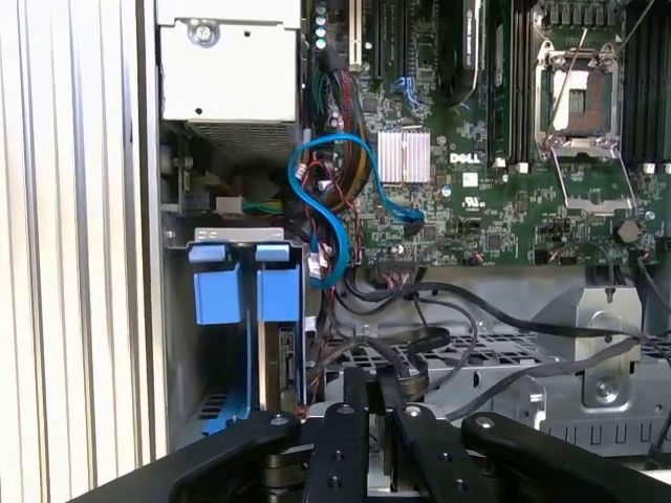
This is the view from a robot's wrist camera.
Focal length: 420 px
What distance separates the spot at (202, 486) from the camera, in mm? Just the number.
87
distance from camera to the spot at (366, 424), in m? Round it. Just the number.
0.11
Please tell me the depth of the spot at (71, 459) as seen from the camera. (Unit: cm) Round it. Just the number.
35
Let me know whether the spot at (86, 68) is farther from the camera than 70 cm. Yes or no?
no
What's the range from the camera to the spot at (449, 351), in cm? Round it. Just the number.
32
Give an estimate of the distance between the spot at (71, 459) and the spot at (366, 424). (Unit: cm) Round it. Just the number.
36
